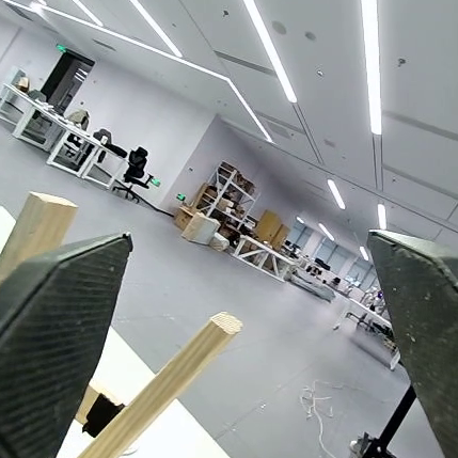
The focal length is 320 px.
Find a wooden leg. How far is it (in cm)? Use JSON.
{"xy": [178, 374], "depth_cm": 20.7}
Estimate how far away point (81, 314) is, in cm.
7.3
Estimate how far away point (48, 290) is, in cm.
6.0
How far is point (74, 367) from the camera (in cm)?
7.1
